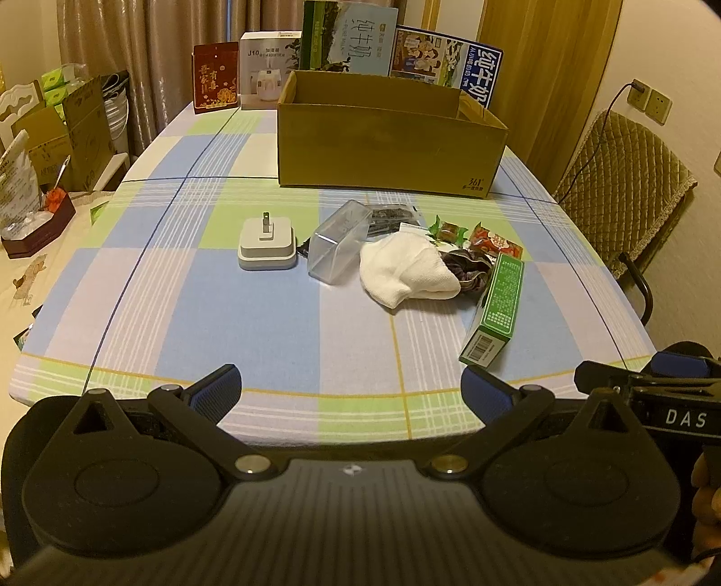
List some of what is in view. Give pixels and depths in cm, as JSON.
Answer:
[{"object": "table", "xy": [180, 316], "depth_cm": 30.2}, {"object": "dark scrunchie", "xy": [469, 273], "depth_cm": 33.7}]

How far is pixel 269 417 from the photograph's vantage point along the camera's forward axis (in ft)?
0.81

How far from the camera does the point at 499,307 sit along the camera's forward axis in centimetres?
27.7

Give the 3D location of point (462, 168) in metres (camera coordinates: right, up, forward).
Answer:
(0.168, 0.179, 0.474)

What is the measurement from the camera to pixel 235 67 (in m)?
0.62

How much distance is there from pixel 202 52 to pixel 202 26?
0.98 m

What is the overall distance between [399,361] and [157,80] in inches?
70.70

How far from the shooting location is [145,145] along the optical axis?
1.48 meters

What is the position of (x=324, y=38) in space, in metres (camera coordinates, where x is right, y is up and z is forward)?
(-0.059, 0.535, 0.584)

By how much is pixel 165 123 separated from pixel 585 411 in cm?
195.3

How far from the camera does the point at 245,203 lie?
44.6cm

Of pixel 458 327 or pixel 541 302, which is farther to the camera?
pixel 541 302

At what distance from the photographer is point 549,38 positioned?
0.66m

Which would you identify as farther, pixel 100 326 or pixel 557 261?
pixel 557 261

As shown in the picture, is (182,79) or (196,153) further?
(182,79)

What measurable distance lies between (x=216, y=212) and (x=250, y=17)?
1.38 meters

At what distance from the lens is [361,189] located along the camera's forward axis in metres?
0.50

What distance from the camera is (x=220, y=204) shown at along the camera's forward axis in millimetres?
438
